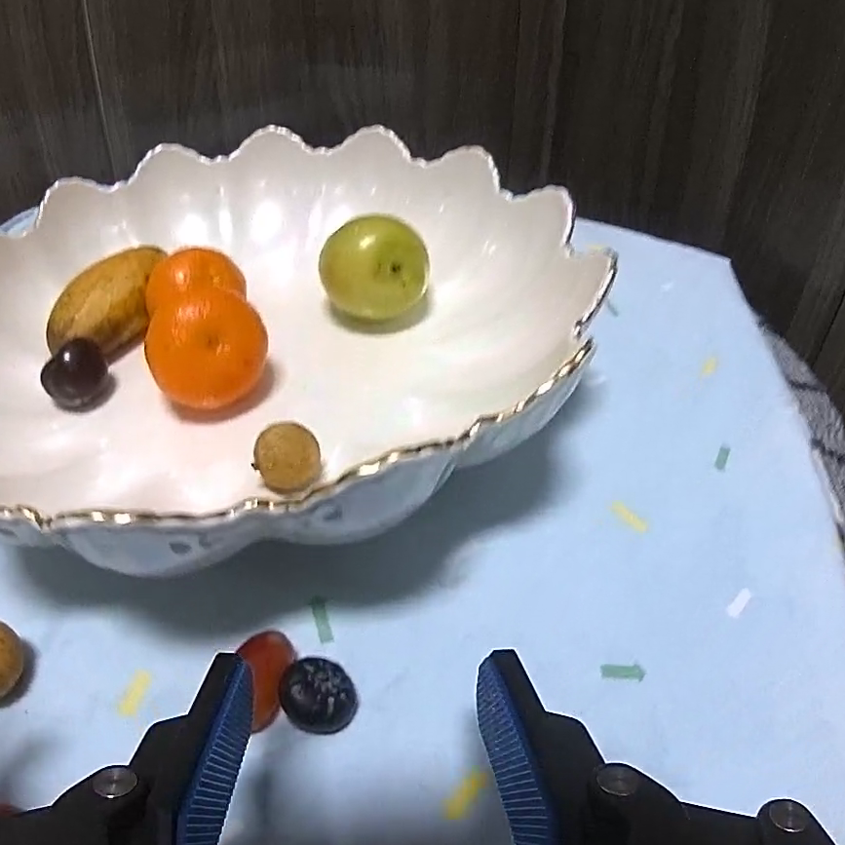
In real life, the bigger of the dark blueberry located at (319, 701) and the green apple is the green apple.
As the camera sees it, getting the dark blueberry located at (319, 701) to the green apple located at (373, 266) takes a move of 0.6 inches right, 5.9 inches up and 3.4 inches forward.
